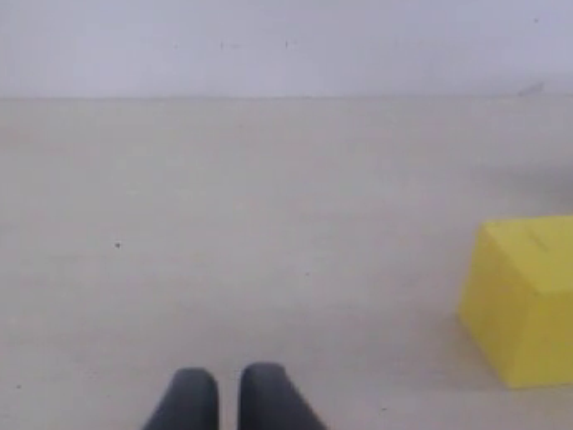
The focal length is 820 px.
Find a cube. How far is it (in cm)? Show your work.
Position in the image: (555, 301)
Edges: (552, 218), (562, 382)
Size in the image = √((562 − 552)² + (382 − 218)²) = 164 px
Physical size ≈ 8.0 cm
Depth = focal length × physical size ÷ size in the image = 820 × 8.0 ÷ 164 = 40.0 cm
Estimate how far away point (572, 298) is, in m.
0.366
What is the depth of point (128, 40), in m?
0.644
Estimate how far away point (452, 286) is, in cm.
46.4
